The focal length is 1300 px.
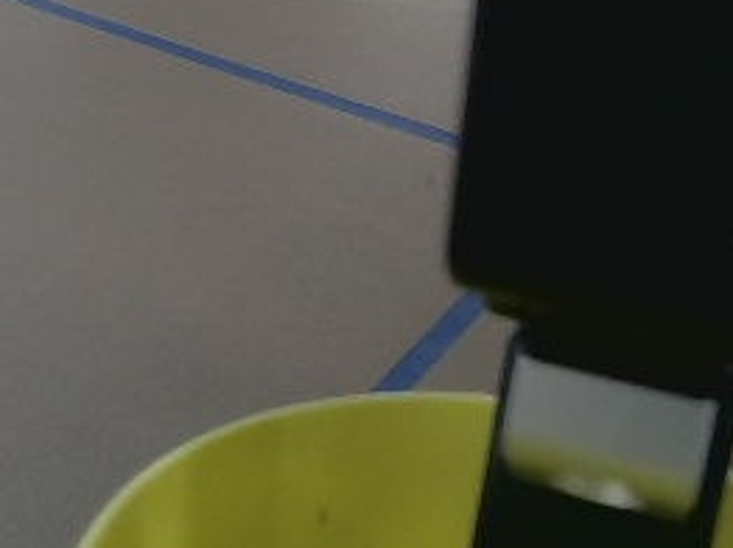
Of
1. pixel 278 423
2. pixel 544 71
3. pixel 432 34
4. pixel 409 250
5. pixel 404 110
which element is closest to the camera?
pixel 544 71

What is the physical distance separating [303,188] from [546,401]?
1.300ft

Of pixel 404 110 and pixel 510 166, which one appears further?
pixel 404 110

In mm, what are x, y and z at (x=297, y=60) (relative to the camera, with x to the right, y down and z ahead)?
(-32, -100, 601)

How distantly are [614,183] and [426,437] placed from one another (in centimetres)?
6.2

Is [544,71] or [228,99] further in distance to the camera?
[228,99]

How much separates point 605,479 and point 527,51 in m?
0.038

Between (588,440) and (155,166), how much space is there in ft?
1.380

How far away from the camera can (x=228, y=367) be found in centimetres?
42.2

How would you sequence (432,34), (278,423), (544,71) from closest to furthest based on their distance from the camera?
(544,71)
(278,423)
(432,34)

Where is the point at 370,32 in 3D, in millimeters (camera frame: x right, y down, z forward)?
(2, -118, 629)

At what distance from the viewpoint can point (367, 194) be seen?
508mm

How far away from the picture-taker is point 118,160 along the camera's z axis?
0.523 meters

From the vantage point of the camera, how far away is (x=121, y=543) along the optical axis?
0.460 ft

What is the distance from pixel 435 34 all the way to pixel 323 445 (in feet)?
1.614

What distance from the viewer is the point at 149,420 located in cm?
40.0

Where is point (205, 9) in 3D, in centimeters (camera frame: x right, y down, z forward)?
(-8.1, -13.3, 64.4)

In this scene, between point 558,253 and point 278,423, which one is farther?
point 278,423

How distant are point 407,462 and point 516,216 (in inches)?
2.28

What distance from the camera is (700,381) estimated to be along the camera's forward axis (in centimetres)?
11.5

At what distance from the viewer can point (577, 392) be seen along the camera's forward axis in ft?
0.387

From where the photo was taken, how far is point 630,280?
108mm

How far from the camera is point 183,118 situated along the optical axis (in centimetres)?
55.3
